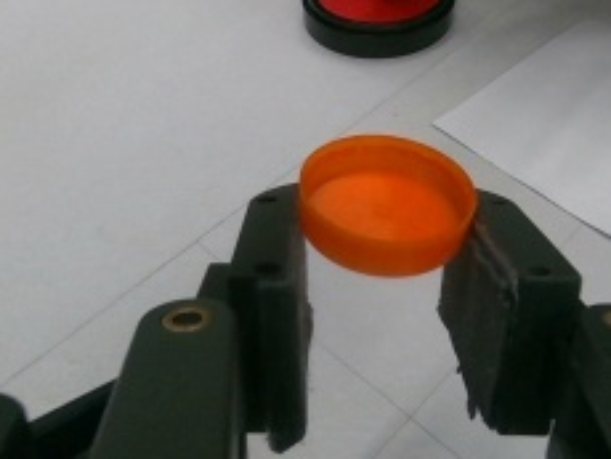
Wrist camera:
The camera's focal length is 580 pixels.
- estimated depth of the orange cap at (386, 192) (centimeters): 12
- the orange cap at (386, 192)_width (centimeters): 3
